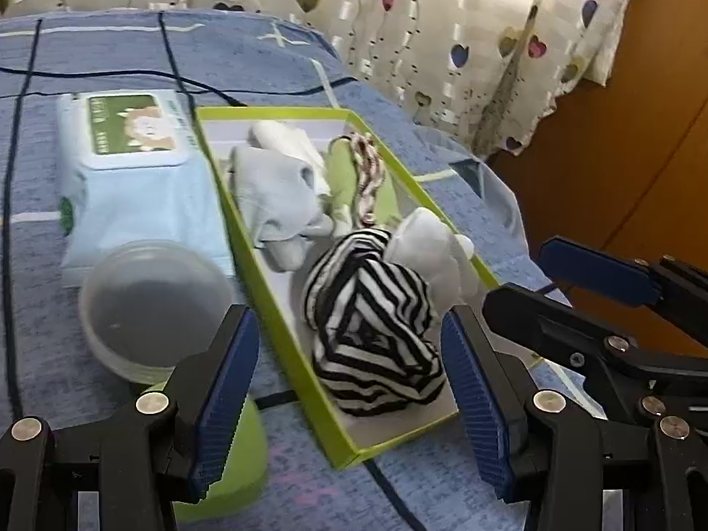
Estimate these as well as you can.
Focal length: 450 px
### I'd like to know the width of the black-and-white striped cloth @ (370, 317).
about 2.7 inches

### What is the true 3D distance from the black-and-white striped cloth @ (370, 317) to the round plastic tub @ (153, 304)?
about 4.2 inches

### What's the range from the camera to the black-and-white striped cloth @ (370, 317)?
about 8.7 inches

